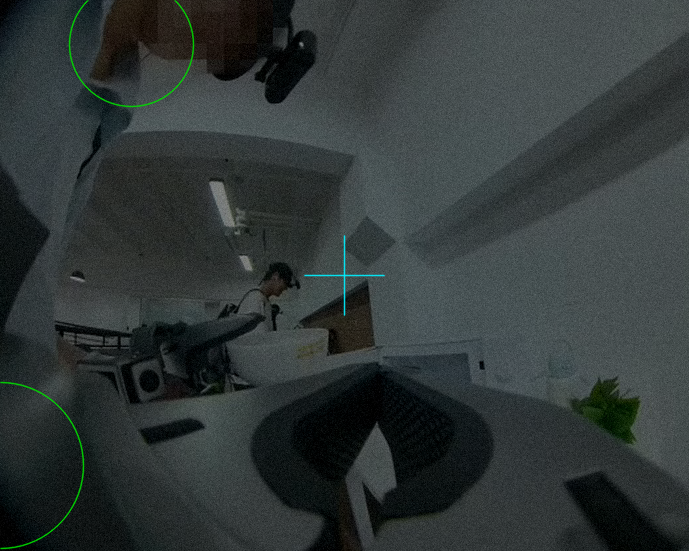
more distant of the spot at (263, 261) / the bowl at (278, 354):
The spot at (263, 261).
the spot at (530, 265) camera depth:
48.2 centimetres.
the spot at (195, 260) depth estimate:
469.8 centimetres.
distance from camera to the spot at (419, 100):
76.4 centimetres.
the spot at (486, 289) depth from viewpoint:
64.9 centimetres.
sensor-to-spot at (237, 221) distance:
299.6 centimetres.
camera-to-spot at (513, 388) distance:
30.4 centimetres.
